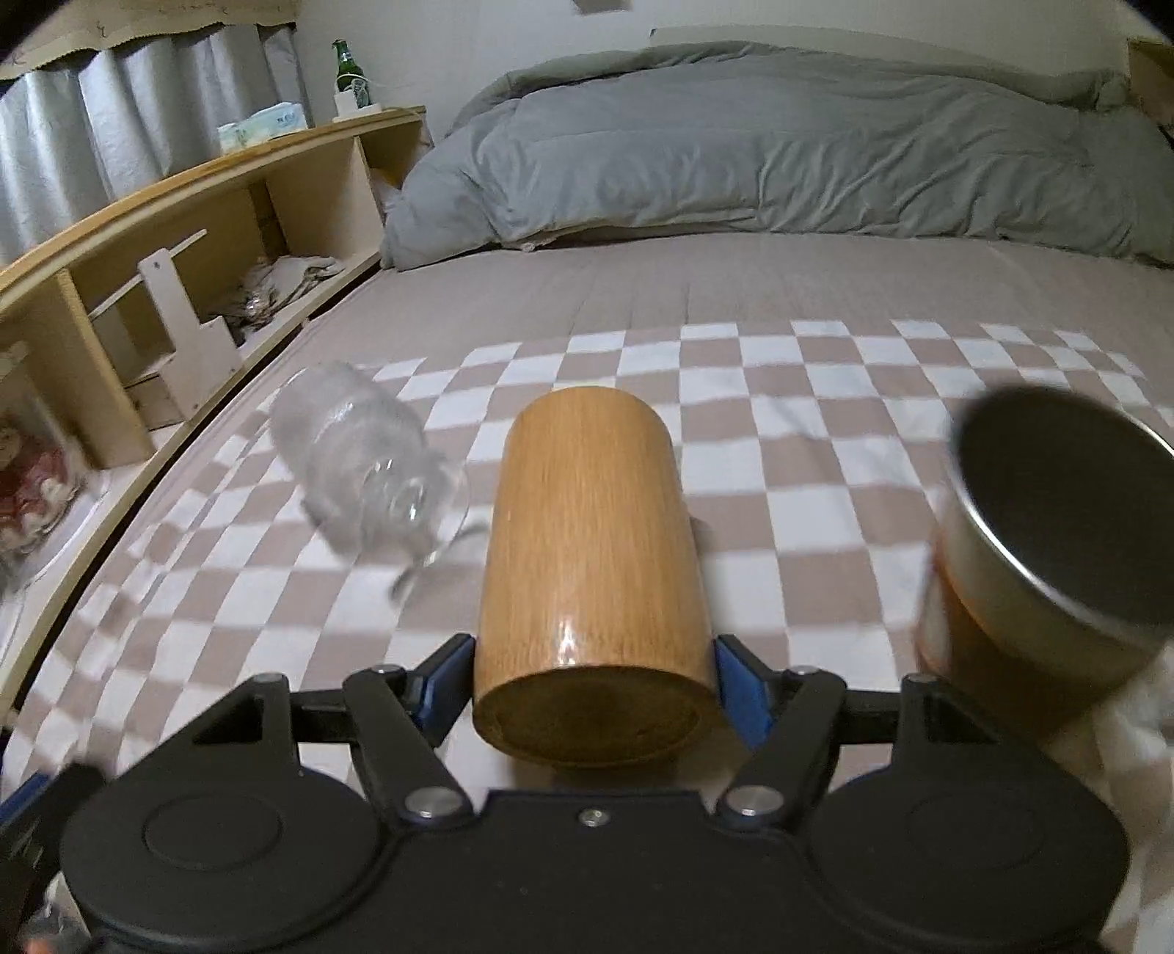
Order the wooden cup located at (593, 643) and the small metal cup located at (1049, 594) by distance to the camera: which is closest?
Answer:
small metal cup
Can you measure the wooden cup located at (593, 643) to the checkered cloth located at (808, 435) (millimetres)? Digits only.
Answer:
209
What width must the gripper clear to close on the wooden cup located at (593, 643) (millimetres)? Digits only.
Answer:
57
